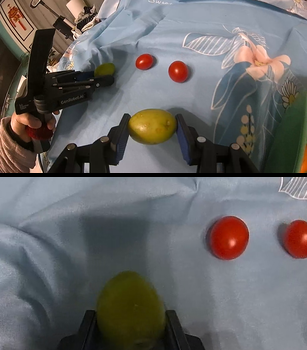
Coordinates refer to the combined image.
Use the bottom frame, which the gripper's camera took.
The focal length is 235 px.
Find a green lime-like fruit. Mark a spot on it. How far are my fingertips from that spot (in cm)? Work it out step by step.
Where the fingertips would meet: pixel (131, 317), depth ≈ 13.1 cm
Green lime-like fruit: pixel (129, 313), depth ≈ 9.7 cm
Ahead = object depth − fingertip depth = 9.7 − 13.1 = -3.4 cm
Right of the fingertips ≈ -0.1 cm
Down from the fingertips ≈ -1.1 cm
Distance = √(ahead² + right² + down²) = √((-3.4)² + (-0.1)² + (-1.1)²) = 3.6 cm
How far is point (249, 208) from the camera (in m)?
0.15
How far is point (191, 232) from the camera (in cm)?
14.8
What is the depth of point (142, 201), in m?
0.13
